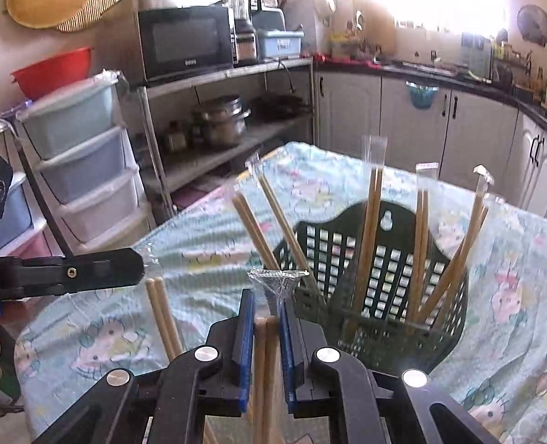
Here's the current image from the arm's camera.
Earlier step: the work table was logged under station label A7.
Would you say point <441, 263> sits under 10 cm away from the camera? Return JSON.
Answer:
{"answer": false}
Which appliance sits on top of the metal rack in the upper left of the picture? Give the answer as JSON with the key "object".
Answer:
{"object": "microwave oven"}
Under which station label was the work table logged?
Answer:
Station label A7
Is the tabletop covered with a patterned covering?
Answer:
Yes, it has a colourful printed pattern.
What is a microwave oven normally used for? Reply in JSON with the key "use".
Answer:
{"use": "heating or cooking food"}
